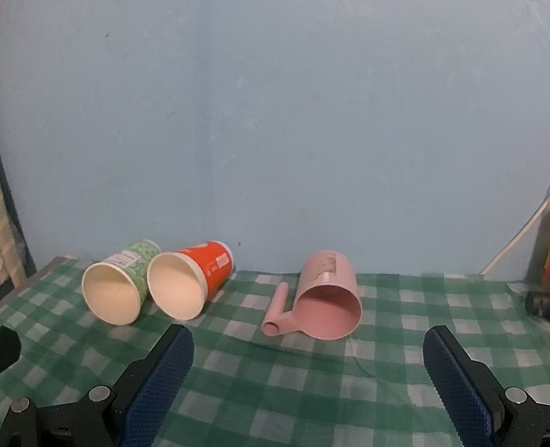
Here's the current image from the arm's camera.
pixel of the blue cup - Blue cup not found
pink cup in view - Yep
